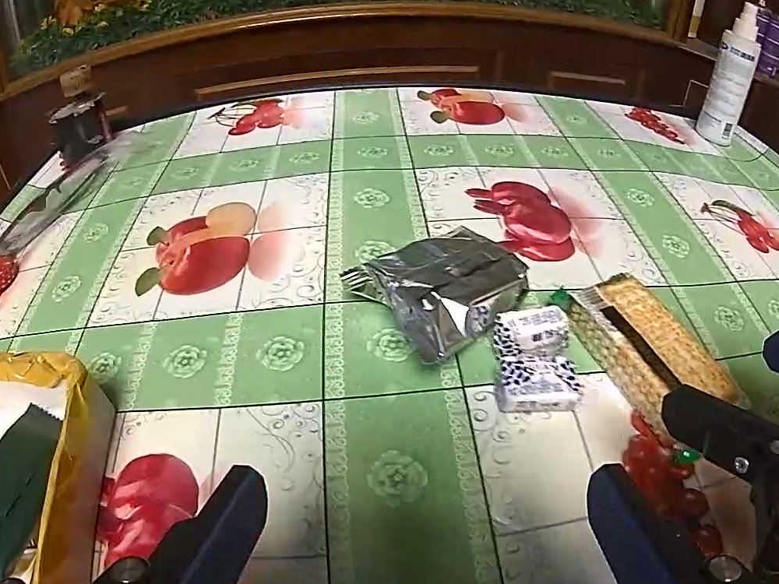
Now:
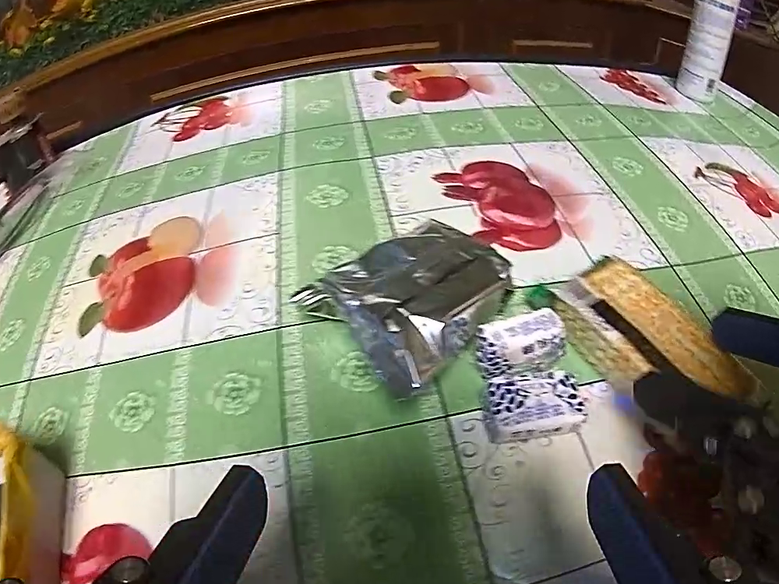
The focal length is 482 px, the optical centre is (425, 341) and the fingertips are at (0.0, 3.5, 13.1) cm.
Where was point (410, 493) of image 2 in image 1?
[427, 445]
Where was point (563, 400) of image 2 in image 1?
[563, 380]
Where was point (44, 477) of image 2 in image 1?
[100, 407]
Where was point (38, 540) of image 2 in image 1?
[89, 461]
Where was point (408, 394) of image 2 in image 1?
[435, 362]
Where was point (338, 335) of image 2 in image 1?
[376, 314]
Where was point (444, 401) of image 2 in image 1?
[462, 374]
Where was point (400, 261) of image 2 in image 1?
[434, 256]
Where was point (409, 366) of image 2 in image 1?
[437, 340]
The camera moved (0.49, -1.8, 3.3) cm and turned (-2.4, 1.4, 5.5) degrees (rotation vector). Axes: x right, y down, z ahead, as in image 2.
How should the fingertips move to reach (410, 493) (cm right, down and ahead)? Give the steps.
Match in image 1: (427, 445)
Lens distortion: small
Corrected for the turn = (427, 445) rotated by (2.4, -1.4, -5.5) degrees = (424, 424)
Parallax in y = 424 − 493 = -69 px
Pixels from centre = 424 − 341 = 83 px
Depth = (focal length × move down − pixels from centre × move ahead) ÷ parallax = (482 × (-1.8) − 83 × 3.3) ÷ (-69) = (-867.6 − 273.9) ÷ (-69) = -1141.5 ÷ (-69) = 16.5 cm
Right of the camera ≈ -0.5 cm
Down from the camera ≈ 5.4 cm
Offset = (right, down, depth) − fingertips = (-0.5, 5.4, 16.5) − (0.0, 3.5, 13.1) = (-0.5, 1.9, 3.4) cm
Between the fingers? no
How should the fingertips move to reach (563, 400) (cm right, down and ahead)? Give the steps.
Match in image 1: (563, 380)
Lens distortion: small
Corrected for the turn = (563, 380) rotated by (2.4, -1.4, -5.5) degrees = (552, 347)
Parallax in y = 347 − 400 = -53 px
Pixels from centre = 347 − 341 = 6 px
Depth = (focal length × move down − pixels from centre × move ahead) ÷ parallax = (482 × (-1.8) − 6 × 3.3) ÷ (-53) = (-867.6 − 19.8) ÷ (-53) = -887.4 ÷ (-53) = 16.7 cm
Right of the camera ≈ 5.0 cm
Down from the camera ≈ 2.1 cm
Offset = (right, down, depth) − fingertips = (5.0, 2.1, 16.7) − (0.0, 3.5, 13.1) = (5.0, -1.4, 3.6) cm
Between the fingers? no
